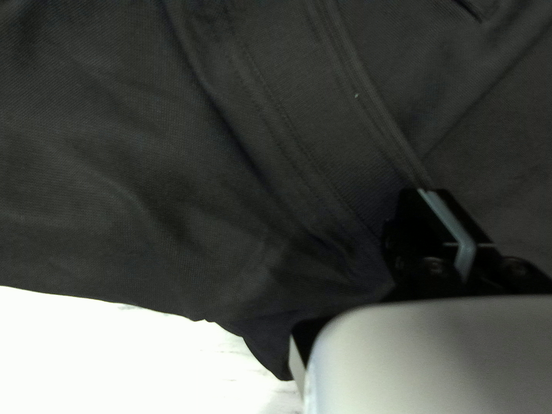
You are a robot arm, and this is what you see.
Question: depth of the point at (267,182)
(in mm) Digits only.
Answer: 176

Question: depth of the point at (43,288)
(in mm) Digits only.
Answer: 189

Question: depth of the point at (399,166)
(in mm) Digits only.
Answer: 172

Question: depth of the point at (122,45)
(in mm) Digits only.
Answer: 139

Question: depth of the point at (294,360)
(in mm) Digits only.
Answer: 100

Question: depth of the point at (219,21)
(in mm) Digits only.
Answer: 140

